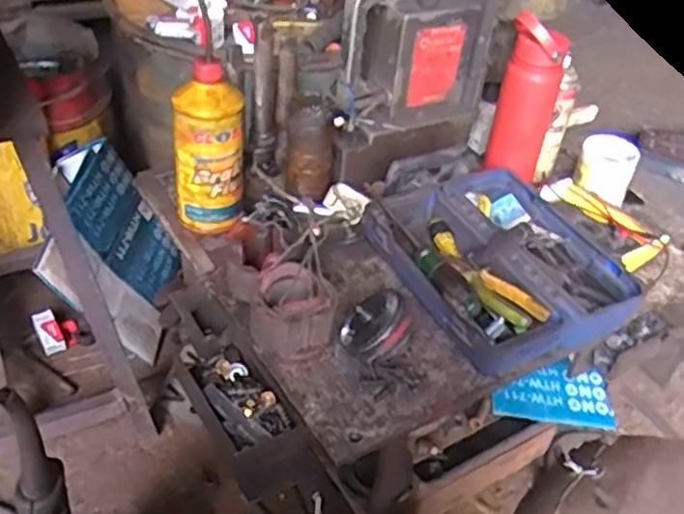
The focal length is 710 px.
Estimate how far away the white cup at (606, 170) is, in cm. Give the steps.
Edge pixels: (621, 136), (597, 196)
Actual span ≈ 9.7 cm
Span in the image = √((621 - 597)² + (196 - 136)²) = 65 px
Distance from the camera = focal length × actual span / span in the image = 710 × 9.7 / 65 = 106.0 cm
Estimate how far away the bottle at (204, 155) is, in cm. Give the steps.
Edge pixels: (207, 57), (207, 234)
Actual span ≈ 22.0 cm
Span in the image = 234 - 57 = 177 px
Distance from the camera = focal length × actual span / span in the image = 710 × 22.0 / 177 = 88.2 cm
